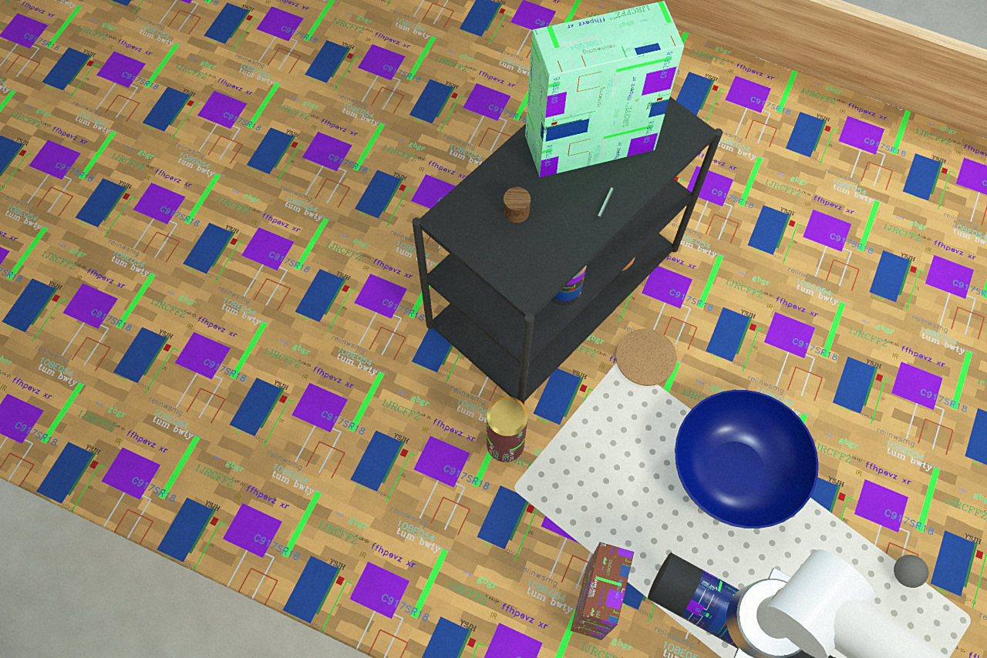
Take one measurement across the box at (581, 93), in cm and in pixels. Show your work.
Real span ≈ 16.8 cm
Endpoints: (528, 105), (675, 72)
Apparent span = √((675 - 528)² + (105 - 72)²) = 151 px
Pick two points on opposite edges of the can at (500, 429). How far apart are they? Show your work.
Real span ≈ 5.0 cm
Endpoints: (486, 429), (526, 429)
Apparent span = 526 - 486 = 40 px
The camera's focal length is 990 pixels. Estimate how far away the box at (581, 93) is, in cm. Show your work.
Distance from the camera = focal length · real span / apparent span = 990 · 16.8 / 151 = 110.1 cm
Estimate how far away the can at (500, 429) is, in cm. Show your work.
Distance from the camera = focal length · real span / apparent span = 990 · 5.0 / 40 = 123.8 cm
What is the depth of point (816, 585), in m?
0.898
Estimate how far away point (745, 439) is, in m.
1.396
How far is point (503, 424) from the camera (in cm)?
126.8
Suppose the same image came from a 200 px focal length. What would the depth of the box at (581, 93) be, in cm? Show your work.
Distance from the camera = focal length · real span / apparent span = 200 · 16.8 / 151 = 22.3 cm
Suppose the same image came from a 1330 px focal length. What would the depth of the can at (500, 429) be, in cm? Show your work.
Distance from the camera = focal length · real span / apparent span = 1330 · 5.0 / 40 = 166.2 cm
